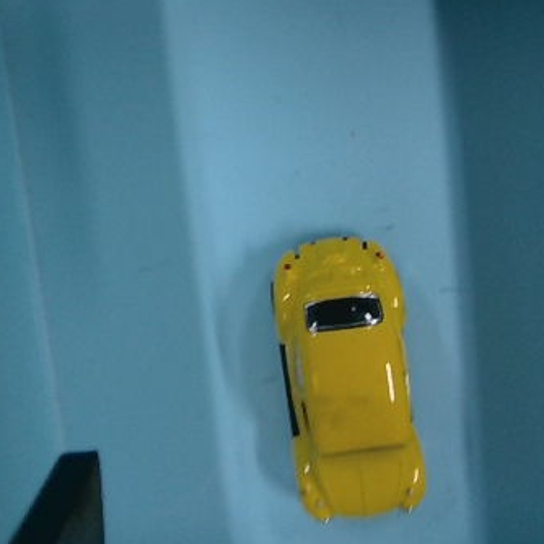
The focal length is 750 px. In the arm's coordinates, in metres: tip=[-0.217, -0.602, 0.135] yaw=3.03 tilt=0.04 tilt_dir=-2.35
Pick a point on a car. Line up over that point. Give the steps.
Car: at (339, 310)
Going straight down, the gripper lands at: (302, 350)
Gap right in the picture: about 0.014 m
Gap up in the picture: about 0.013 m
Picture right, in the arm's axes = (cos(yaw), sin(yaw)) = (cos(3.03), sin(3.03)) = (-0.994, 0.111)
Picture up, in the arm's axes = (-sin(yaw), cos(yaw)) = (-0.111, -0.994)
Move = gap right * picture right + gap up * picture up = 0.014 * (-0.994, 0.111) + 0.013 * (-0.111, -0.994) = (-0.015, -0.011) m
Goal = tip + move = (-0.217, -0.602) + (-0.015, -0.011) = (-0.232, -0.613) m
Length of the move = sqrt((-0.015)^2 + (-0.011)^2) = 0.019 m
Lined up already (within 0.02 m)? 0.019 < 0.02, so yes
